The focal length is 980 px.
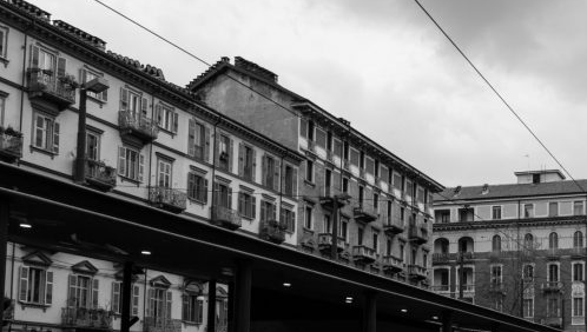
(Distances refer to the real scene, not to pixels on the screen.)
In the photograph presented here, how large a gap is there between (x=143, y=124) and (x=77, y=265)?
7.95 meters

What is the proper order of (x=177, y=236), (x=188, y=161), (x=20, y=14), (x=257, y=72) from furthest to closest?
(x=257, y=72) > (x=188, y=161) > (x=20, y=14) > (x=177, y=236)

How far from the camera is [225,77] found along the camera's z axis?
2713 inches

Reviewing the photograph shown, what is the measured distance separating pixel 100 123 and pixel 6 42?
6484mm

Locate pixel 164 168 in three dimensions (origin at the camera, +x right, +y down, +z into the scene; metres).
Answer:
(-6.81, 0.21, 53.75)

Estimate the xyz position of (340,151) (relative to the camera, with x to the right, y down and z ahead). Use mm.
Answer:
(3368, -1042, 70453)

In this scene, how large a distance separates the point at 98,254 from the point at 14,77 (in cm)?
1751

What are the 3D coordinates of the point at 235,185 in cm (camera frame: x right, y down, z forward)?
(-340, 119, 5916)

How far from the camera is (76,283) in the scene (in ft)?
162

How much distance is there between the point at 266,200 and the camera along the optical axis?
62237mm

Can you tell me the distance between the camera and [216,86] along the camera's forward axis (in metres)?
69.9

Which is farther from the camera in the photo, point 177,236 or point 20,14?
point 20,14

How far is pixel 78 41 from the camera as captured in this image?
48.0 m

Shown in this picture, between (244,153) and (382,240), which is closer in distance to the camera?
(244,153)

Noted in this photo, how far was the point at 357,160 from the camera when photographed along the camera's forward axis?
7307 centimetres

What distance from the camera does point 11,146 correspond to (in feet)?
143

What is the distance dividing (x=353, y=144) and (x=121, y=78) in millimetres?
24511

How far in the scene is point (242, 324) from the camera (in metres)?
23.8

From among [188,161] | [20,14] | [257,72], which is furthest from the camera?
[257,72]

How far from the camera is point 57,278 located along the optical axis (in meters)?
48.1

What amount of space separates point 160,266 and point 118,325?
70.1ft

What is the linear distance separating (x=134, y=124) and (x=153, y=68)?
197 inches

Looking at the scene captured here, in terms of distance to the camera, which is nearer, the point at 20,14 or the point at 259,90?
the point at 20,14
